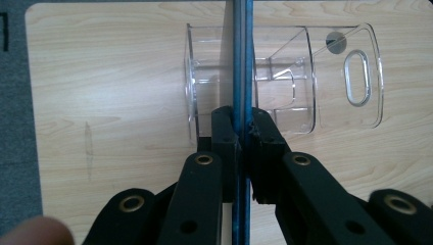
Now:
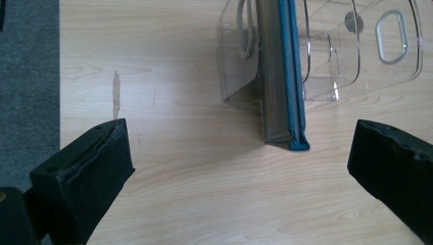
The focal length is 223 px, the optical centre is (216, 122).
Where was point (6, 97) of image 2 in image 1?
[19, 114]
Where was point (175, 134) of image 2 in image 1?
[146, 177]
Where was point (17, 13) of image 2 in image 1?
[20, 33]
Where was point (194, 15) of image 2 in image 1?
[160, 57]
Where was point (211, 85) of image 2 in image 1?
[180, 126]
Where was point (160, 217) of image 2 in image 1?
out of view
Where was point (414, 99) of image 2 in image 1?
[402, 118]
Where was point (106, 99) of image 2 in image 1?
[80, 150]
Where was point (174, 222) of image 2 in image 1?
out of view
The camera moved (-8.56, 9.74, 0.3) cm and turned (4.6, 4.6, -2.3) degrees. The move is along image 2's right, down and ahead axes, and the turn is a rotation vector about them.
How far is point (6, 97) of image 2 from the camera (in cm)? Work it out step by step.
Match in image 1: (19, 114)
Lens distortion: small
With the camera's turn undone = (19, 114) rotated by (-4.6, -4.6, 2.3) degrees = (-15, 123)
Disparity in y = 123 − 97 = 26 px
Pixels from centre = 123 − 122 = 1 px
Depth = (focal length × move down − pixels from centre × move ahead) ÷ disparity = (223 × 9.74 − 1 × 0.3) ÷ 26 = (2172.02 − 0.3) ÷ 26 = 2171.72 ÷ 26 = 83.5 cm
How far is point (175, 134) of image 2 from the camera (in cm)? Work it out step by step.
Match in image 1: (146, 177)
Lens distortion: small
With the camera's turn undone = (146, 177) rotated by (-4.6, -4.6, 2.3) degrees = (121, 195)
Disparity in y = 195 − 134 = 61 px
Pixels from centre = 195 − 122 = 73 px
Depth = (focal length × move down − pixels from centre × move ahead) ÷ disparity = (223 × 9.74 − 73 × 0.3) ÷ 61 = (2172.02 − 21.9) ÷ 61 = 2150.12 ÷ 61 = 35.2 cm
